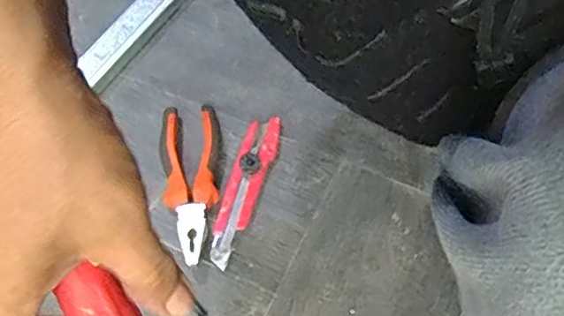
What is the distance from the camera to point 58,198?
21.4cm

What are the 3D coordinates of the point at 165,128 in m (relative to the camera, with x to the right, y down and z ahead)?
(-0.119, -0.030, 0.596)

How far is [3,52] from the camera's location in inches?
8.14

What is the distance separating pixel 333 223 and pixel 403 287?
87mm

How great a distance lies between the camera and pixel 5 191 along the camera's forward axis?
0.693 ft

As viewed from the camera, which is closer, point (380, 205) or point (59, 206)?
point (59, 206)

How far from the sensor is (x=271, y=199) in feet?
1.852

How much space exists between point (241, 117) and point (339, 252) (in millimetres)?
176

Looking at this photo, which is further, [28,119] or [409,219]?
[409,219]

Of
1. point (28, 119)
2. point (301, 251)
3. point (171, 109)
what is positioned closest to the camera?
point (28, 119)

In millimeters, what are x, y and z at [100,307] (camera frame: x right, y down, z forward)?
(-78, 64, 249)

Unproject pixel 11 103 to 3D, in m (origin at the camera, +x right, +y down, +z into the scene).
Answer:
(-0.096, -0.019, 0.207)

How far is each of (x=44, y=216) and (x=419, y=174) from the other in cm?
42.8

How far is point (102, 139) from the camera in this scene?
0.222m

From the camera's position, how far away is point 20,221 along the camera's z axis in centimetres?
21.1

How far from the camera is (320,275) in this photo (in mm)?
527

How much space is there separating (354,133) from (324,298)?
0.576 feet

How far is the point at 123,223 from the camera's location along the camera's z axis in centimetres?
22.5

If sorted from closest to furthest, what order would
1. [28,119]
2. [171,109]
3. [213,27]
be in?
[28,119] → [171,109] → [213,27]

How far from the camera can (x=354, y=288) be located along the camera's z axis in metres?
0.519

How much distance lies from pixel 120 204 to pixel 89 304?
0.180ft

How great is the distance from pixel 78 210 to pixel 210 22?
50.5 cm
